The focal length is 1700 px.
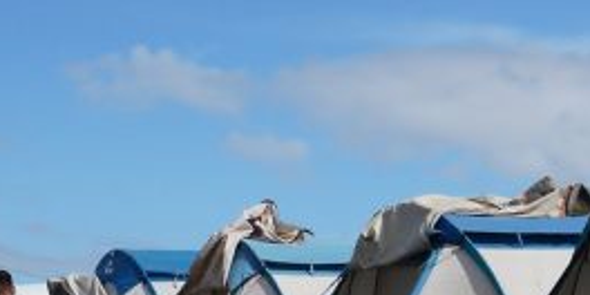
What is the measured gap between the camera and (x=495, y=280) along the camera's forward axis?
964 centimetres

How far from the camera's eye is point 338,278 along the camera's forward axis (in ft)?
38.1

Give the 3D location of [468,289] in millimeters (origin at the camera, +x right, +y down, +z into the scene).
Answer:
(990, 812, 9724)

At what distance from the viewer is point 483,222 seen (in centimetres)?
984

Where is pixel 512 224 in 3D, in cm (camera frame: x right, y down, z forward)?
(127, 45, 994)

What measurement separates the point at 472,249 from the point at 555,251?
1.94ft

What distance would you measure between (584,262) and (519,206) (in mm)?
1634

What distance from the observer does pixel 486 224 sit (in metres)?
9.83

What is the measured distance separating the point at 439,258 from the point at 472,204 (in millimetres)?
550

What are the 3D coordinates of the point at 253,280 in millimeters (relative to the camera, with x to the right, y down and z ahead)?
(-302, 970, 12418)

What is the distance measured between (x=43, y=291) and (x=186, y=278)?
5863 millimetres

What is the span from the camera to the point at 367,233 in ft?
34.7

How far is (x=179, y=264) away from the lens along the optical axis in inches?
589

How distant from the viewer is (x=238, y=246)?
12587 millimetres

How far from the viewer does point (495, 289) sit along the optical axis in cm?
965

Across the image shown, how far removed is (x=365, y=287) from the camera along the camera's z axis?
1107cm
